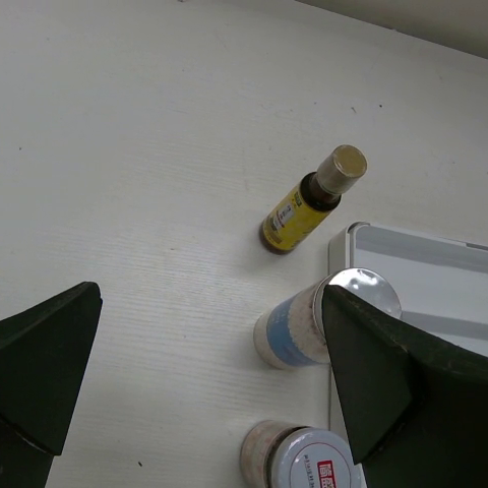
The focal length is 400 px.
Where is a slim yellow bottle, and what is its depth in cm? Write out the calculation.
Position in the image: (315, 197)
Edge pixels: (298, 184), (327, 214)
Apparent size = √((327 - 298)² + (214 - 184)²) = 42 px
True size ≈ 3.4 cm
Distance from the camera = focal length × true size / apparent size = 400 × 3.4 / 42 = 32.4 cm
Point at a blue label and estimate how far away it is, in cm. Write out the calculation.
Position in the image: (282, 343)
Edge pixels: (277, 306), (298, 366)
Apparent size = √((298 - 277)² + (366 - 306)²) = 64 px
True size ≈ 5.0 cm
Distance from the camera = focal length × true size / apparent size = 400 × 5.0 / 64 = 31.2 cm
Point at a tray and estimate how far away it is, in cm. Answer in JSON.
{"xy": [482, 299], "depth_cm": 45.1}
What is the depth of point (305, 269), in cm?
41.9
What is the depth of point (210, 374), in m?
0.362
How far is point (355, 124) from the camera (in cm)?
50.6
